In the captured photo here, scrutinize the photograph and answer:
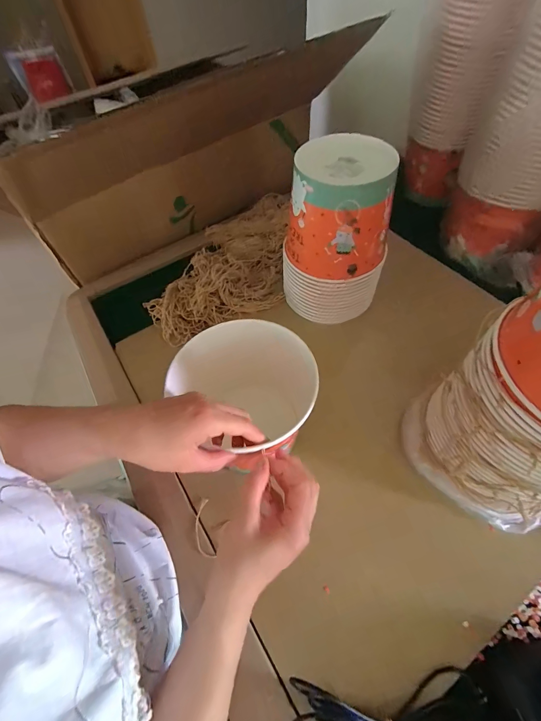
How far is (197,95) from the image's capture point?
444 millimetres

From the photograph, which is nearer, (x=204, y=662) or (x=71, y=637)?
(x=71, y=637)

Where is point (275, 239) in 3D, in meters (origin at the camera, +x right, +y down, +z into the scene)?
(0.009, -0.238, 0.619)

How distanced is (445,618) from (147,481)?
1.220 ft

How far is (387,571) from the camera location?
37.5 centimetres

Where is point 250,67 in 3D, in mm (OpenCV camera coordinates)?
(-28, -408, 438)

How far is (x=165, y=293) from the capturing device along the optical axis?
0.582 meters

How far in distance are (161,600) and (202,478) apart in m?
0.131

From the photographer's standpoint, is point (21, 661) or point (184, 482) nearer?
point (21, 661)

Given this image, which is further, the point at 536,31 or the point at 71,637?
the point at 536,31

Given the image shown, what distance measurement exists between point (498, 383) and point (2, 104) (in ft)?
1.966

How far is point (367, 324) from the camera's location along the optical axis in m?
0.665

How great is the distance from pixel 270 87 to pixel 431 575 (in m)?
0.731

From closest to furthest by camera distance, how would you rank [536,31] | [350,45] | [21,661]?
[21,661] → [536,31] → [350,45]

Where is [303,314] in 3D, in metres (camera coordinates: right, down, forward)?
(0.058, -0.081, 0.556)

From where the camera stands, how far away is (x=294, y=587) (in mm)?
388

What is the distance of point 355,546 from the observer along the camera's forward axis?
0.404m

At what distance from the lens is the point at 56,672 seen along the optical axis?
0.202 metres

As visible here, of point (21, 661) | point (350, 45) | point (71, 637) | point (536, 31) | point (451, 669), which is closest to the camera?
point (21, 661)

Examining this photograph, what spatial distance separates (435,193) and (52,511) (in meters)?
0.897

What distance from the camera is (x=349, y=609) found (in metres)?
0.358

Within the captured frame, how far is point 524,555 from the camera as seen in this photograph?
356mm

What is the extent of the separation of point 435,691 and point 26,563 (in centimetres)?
38.1
